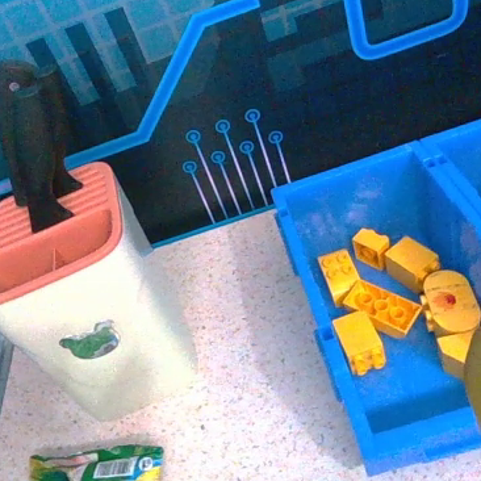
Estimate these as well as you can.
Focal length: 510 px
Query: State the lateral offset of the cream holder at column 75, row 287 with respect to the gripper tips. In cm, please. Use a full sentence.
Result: Lining my fingers up with the cream holder takes a sideways move of 11cm to the left.
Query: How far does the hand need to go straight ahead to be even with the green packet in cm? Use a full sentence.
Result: Moving straight along its axis, the tool tip reaches the level of the green packet after 21cm.
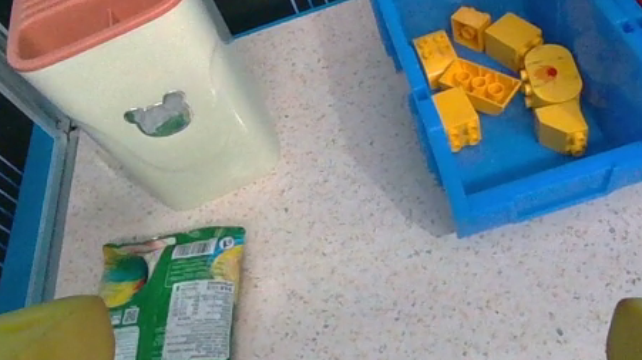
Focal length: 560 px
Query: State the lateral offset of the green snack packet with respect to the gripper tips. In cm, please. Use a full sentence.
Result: Lining my fingers up with the green snack packet takes a sideways move of 13cm to the left.
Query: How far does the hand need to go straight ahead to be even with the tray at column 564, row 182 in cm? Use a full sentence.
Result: Moving straight along its axis, the tool tip reaches the level of the tray after 25cm.
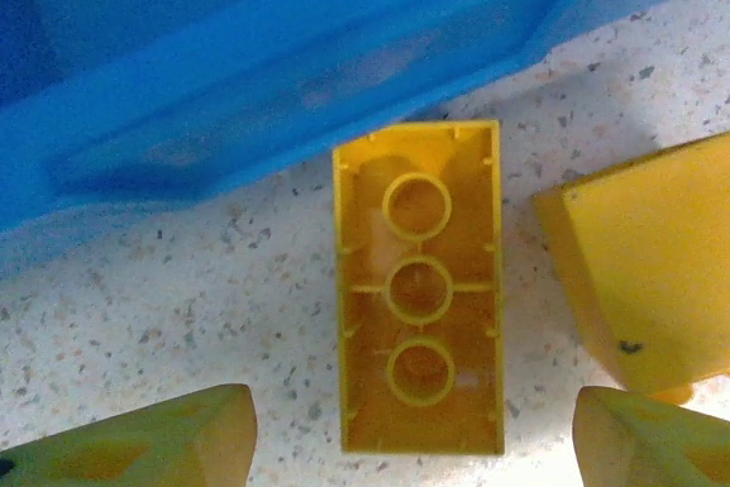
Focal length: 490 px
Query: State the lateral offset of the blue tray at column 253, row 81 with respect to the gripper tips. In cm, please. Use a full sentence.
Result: Lining my fingers up with the blue tray at column 253, row 81 takes a sideways move of 2cm to the left.
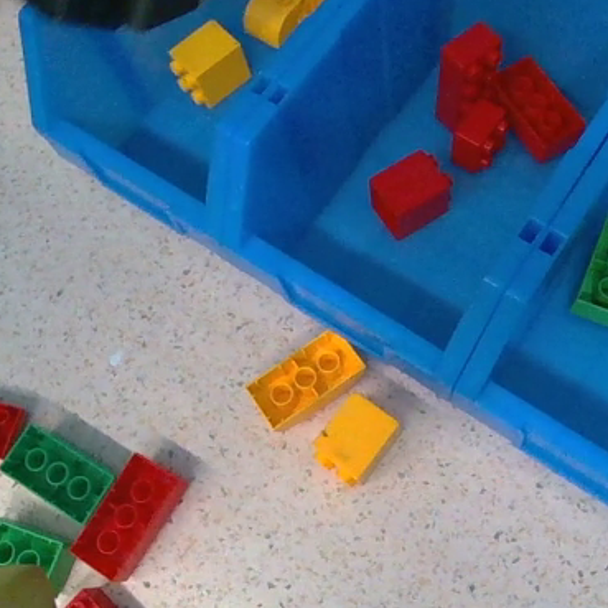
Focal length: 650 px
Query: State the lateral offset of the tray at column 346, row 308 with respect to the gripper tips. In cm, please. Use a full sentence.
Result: Lining my fingers up with the tray at column 346, row 308 takes a sideways move of 1cm to the left.
